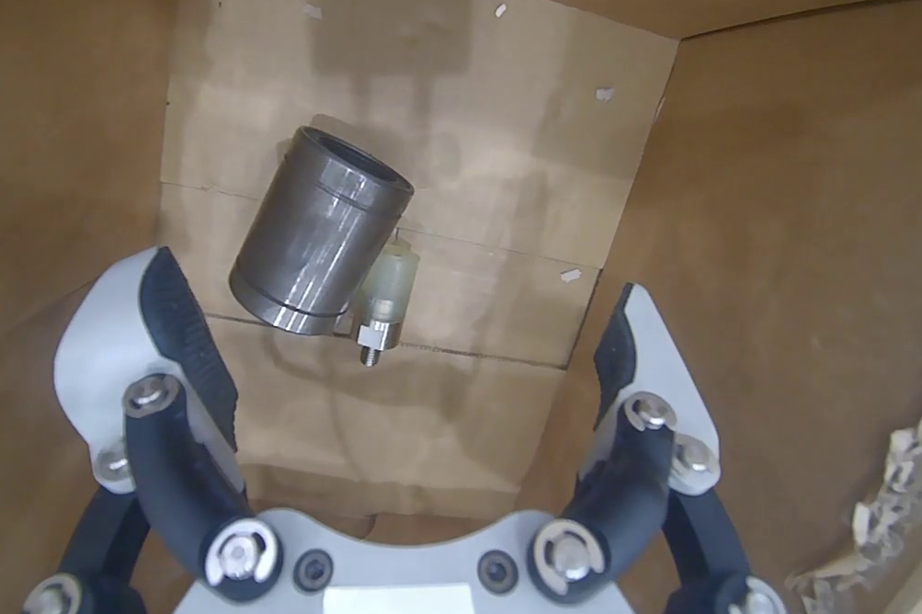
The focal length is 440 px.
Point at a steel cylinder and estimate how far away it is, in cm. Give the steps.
Pixel: (333, 205)
Edges: (259, 209), (372, 265)
Apparent size = sqrt((372 - 259)^2 + (265 - 209)^2) = 126 px
Real size ≈ 4.7 cm
Depth = focal length * real size / apparent size = 440 * 4.7 / 126 = 16.4 cm
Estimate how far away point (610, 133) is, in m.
0.208
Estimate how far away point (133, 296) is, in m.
0.094
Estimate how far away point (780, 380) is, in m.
0.133
